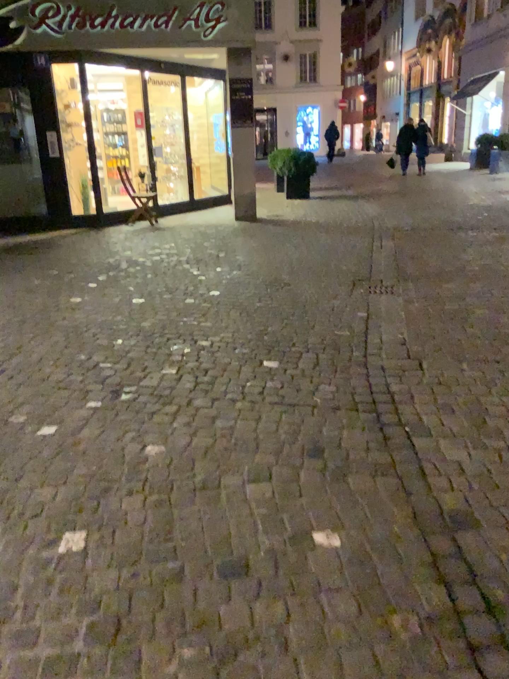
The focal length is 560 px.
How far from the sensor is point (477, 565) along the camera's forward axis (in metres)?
1.81

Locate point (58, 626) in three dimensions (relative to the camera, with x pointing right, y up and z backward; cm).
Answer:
(-55, -82, -157)

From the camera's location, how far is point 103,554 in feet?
6.05

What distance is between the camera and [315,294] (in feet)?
15.9

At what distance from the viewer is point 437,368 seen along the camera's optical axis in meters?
3.30

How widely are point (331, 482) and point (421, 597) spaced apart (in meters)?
0.63

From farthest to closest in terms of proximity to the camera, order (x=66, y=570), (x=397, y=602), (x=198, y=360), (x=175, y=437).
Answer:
(x=198, y=360)
(x=175, y=437)
(x=66, y=570)
(x=397, y=602)

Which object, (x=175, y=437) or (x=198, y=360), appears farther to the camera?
(x=198, y=360)

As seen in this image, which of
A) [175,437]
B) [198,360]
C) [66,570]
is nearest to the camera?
[66,570]

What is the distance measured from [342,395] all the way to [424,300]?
1874 mm

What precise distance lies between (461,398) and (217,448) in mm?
1330

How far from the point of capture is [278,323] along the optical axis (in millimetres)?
4145

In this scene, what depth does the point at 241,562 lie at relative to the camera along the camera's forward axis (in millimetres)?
1819

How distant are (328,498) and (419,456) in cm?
52

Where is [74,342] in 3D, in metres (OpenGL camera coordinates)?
(-1.21, -0.07, -3.78)

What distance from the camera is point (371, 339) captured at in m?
3.80

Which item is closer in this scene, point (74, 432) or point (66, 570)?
point (66, 570)

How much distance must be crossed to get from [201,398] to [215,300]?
6.13ft

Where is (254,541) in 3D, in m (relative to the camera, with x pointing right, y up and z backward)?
(0.00, -0.71, -1.91)

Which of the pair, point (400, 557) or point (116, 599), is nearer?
point (116, 599)

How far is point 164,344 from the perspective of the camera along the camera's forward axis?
12.3 feet

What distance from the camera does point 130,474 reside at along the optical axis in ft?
7.50

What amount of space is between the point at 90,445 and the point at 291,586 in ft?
3.87
